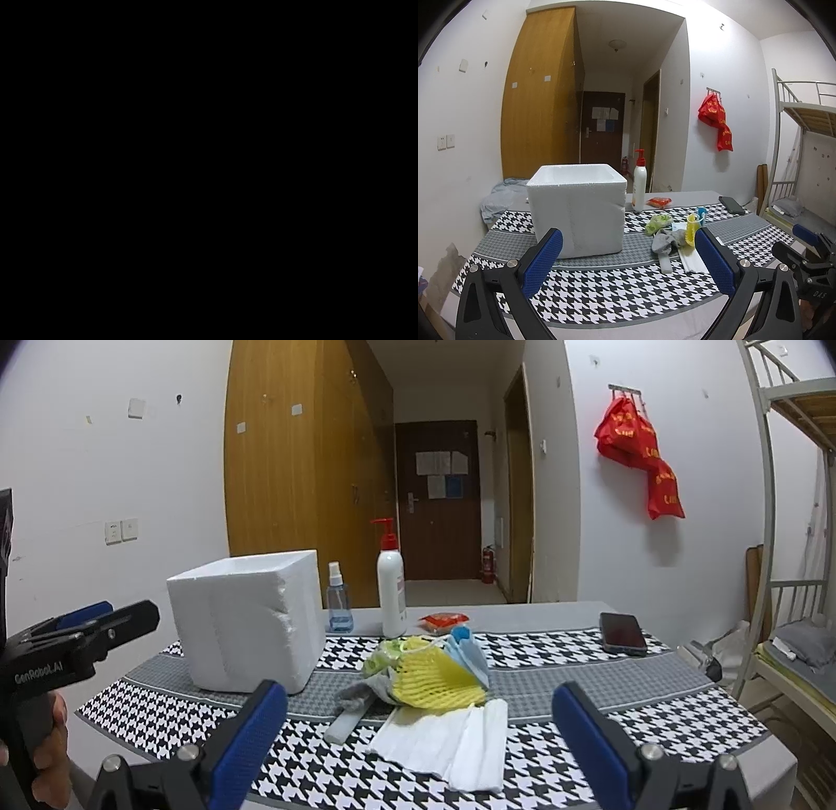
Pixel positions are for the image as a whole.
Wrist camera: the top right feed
distance camera to the green bag @ (657, 222) ... 0.393 m.
estimated depth of the open white foam box @ (577, 209) ... 0.264 m.
camera depth of the grey sock @ (664, 243) ... 0.307 m.
point (603, 129) or point (758, 152) nearer camera ... Point (758, 152).
camera range to point (713, 108) ... 1.288 m.
spatial distance the green bag @ (657, 222) to point (588, 316) ... 0.277 m.
depth at point (585, 218) ... 0.274 m.
estimated 3D distance, point (758, 152) to the open white foam box @ (577, 209) ... 2.461 m.
